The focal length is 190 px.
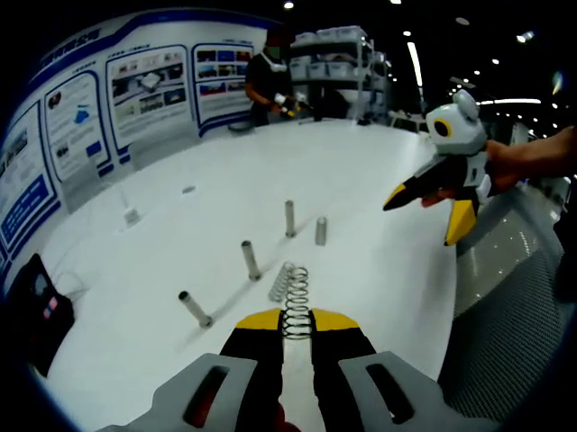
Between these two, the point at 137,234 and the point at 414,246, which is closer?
the point at 414,246

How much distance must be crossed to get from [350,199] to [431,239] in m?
0.181

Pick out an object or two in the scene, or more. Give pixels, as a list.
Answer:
- spring (296, 301)

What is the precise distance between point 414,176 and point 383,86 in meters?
3.336

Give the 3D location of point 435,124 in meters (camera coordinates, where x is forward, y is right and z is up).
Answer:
(0.162, 0.177, 0.118)

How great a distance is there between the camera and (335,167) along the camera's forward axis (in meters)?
0.518

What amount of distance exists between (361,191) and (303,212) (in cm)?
15.5

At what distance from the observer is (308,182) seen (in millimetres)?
444

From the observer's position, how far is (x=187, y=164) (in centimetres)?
64.9

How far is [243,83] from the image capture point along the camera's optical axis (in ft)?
6.658

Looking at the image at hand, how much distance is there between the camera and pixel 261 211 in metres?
0.350

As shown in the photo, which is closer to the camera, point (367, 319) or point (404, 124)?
point (367, 319)

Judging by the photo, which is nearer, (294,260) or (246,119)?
(294,260)

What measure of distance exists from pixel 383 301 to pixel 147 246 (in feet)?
1.268

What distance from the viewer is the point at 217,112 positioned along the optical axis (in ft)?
6.473

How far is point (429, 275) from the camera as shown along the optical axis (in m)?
0.208

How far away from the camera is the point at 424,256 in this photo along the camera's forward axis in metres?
0.236

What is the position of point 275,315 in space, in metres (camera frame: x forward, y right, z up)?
(0.094, -0.009, -0.051)
